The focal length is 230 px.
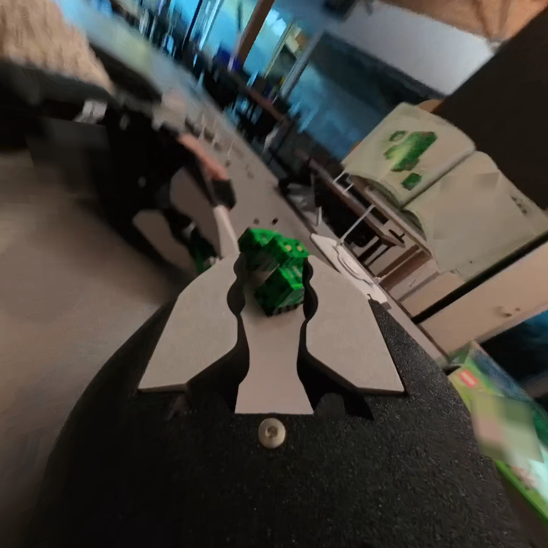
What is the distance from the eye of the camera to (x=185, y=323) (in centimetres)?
8.1

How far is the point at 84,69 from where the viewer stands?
0.755ft

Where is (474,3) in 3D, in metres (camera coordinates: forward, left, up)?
(2.976, -2.595, 3.497)

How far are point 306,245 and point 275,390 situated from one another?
359mm

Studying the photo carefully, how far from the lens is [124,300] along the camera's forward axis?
0.173 m

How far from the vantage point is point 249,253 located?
0.274 metres

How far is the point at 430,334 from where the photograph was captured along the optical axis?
334.8cm

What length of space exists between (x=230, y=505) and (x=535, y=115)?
70.6 cm

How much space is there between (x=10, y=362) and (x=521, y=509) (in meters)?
0.462

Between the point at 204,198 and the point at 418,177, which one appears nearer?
the point at 204,198

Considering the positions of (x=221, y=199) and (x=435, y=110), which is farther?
(x=435, y=110)

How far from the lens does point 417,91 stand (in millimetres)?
3539

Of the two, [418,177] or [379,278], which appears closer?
[418,177]

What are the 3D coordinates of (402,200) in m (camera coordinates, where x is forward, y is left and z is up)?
(0.460, -0.257, 0.147)

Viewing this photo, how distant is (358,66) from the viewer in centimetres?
413.6

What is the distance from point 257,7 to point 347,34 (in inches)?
65.41

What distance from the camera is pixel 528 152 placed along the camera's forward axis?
1.396 ft

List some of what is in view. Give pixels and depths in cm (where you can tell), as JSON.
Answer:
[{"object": "chunky green lego block", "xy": [277, 275], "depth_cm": 25.2}, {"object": "table", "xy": [273, 370], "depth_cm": 21.3}, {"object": "booklet", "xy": [421, 169], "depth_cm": 44.7}, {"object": "green box", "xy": [498, 415]}]
